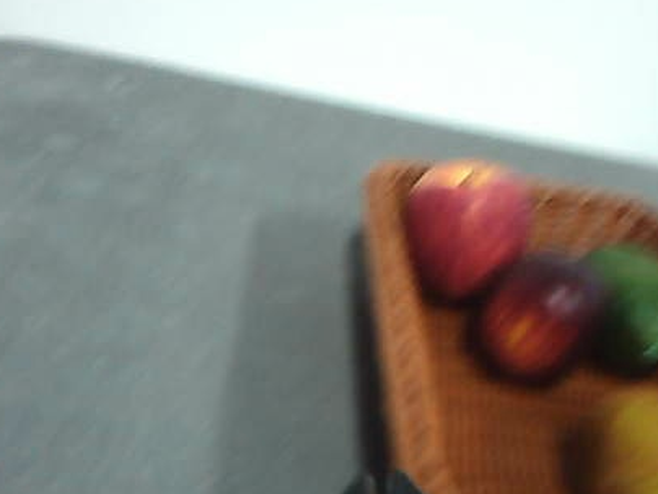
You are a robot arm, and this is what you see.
teleop here, will the red apple at <469, 209> fit between the pads at 10 cm open? Return a boolean.
True
depth of the red apple at <469, 209>
Round it.
38 cm.
Compute the norm of the vector from the red apple at <469, 209> to the green lime-like fruit at <647, 317>. Round it.
10 cm.
